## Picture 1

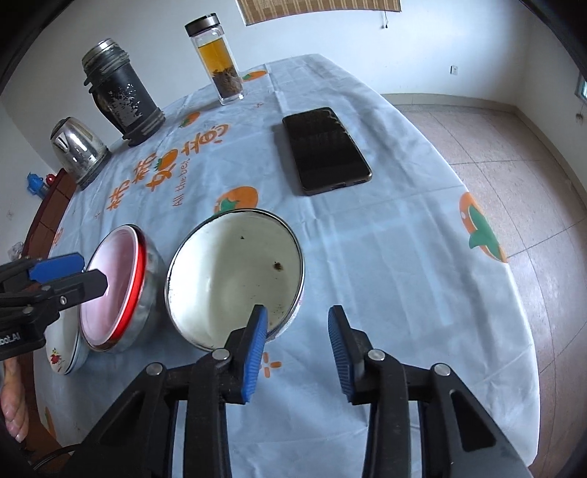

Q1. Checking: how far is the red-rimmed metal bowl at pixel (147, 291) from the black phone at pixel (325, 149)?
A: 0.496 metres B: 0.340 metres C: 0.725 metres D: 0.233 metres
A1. D

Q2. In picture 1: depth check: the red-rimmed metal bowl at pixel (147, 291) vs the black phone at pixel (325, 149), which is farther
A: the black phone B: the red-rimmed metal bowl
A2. A

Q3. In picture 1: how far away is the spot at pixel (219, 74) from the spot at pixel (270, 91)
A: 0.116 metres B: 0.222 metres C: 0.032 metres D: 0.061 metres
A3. A

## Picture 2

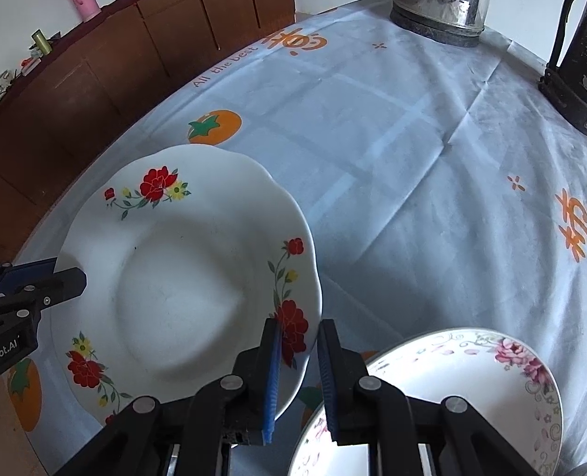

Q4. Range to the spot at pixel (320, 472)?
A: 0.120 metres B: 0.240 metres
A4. A

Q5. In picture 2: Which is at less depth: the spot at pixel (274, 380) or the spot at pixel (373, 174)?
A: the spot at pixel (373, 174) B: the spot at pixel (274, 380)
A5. B

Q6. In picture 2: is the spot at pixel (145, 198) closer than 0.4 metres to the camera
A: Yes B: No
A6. A

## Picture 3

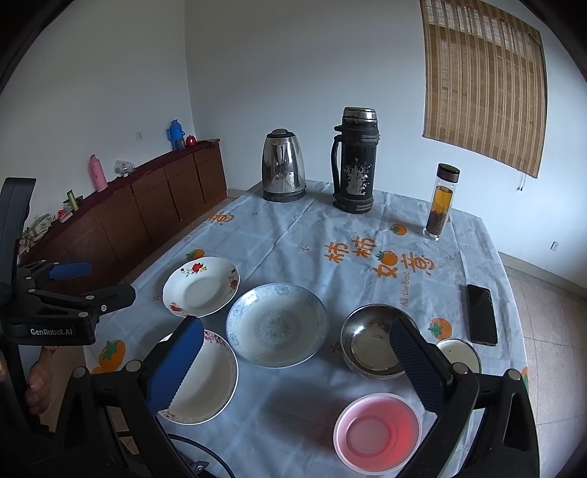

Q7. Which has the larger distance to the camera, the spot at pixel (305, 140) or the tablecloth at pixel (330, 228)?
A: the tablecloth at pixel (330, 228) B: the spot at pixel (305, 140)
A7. B

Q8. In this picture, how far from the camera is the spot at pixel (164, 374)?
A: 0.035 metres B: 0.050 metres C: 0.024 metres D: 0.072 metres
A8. D

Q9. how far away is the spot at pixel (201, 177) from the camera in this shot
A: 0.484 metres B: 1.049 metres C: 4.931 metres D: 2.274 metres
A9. D

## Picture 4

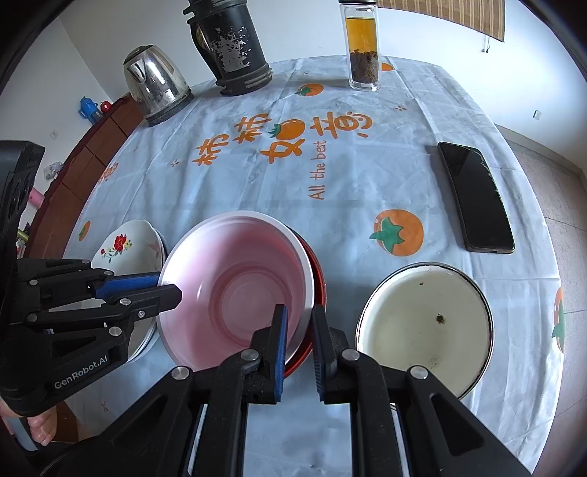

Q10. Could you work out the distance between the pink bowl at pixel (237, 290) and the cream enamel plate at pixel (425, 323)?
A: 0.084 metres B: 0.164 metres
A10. B

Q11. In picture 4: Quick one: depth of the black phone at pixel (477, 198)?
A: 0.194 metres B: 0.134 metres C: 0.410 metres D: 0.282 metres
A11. A

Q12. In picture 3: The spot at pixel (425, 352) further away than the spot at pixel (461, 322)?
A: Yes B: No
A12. B

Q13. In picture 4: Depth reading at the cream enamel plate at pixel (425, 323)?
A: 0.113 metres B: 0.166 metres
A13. B

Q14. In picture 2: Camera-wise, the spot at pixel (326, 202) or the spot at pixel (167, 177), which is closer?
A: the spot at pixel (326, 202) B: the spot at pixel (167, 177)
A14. B

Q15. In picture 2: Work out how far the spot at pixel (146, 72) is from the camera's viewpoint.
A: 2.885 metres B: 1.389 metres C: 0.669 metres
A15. B

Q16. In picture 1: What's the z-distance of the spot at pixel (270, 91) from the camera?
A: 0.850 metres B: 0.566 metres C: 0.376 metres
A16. C

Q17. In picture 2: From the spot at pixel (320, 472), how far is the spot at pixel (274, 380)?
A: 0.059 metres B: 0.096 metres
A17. B

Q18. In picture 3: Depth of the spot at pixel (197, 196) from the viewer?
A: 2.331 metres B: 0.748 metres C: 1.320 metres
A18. A

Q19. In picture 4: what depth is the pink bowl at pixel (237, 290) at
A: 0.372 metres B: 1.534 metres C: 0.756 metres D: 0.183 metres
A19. D

